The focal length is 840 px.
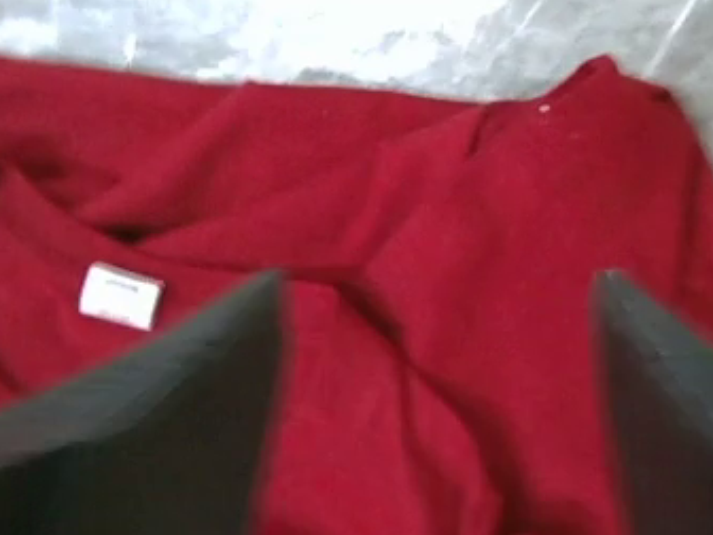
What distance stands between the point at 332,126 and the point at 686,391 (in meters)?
0.231

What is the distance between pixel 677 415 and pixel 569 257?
0.657 ft

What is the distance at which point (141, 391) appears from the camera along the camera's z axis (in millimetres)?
97

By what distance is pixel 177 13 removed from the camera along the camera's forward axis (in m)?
0.325

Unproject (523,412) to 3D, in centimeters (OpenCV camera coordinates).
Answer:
(6.2, 5.4, 30.8)

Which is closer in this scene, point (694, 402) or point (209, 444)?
point (694, 402)

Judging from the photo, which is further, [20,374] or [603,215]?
[20,374]

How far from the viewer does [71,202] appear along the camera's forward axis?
34.5 centimetres

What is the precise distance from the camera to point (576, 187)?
0.924 feet

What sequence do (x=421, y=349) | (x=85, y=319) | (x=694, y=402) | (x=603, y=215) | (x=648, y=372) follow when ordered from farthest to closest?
(x=85, y=319) > (x=421, y=349) > (x=603, y=215) > (x=648, y=372) > (x=694, y=402)

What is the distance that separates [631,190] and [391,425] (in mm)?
123

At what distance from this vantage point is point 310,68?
31.3 cm

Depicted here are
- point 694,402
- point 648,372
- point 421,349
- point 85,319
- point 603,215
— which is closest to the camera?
point 694,402

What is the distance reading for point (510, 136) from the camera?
0.284 metres

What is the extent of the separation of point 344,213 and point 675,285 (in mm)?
123

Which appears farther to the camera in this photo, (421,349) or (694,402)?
(421,349)

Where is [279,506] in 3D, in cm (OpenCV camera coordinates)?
(-2.9, 9.4, 34.6)

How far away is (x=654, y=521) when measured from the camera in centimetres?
10.7

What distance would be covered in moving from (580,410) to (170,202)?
0.572 feet

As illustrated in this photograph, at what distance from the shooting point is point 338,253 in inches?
12.48

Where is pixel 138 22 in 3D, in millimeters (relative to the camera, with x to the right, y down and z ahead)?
(-84, -96, 331)

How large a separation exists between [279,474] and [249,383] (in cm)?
21.9

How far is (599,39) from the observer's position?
27.9 cm
